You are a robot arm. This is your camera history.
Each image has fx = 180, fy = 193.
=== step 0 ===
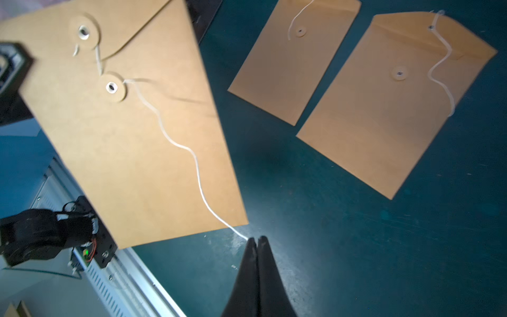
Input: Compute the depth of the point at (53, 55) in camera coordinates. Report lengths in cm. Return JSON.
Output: {"result_cm": 14.7}
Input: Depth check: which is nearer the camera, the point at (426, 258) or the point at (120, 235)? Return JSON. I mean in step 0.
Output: {"result": "point at (120, 235)"}
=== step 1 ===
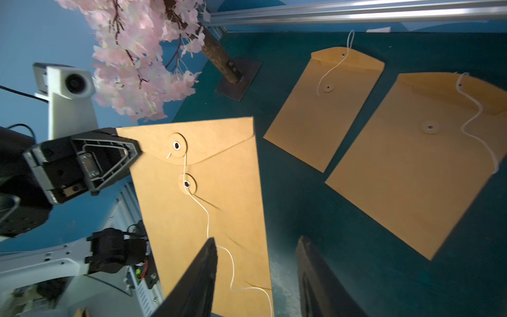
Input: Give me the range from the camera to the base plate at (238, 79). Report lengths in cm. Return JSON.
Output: {"result_cm": 59.9}
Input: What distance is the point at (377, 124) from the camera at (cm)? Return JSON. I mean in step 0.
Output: {"result_cm": 29.4}
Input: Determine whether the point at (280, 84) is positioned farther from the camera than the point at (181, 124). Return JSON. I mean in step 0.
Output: {"result": true}
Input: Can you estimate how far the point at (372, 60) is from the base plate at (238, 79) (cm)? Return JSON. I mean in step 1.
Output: {"result_cm": 37.7}
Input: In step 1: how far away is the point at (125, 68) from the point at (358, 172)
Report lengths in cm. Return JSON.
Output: {"result_cm": 42.9}
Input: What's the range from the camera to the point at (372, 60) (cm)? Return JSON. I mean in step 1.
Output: {"result_cm": 38.3}
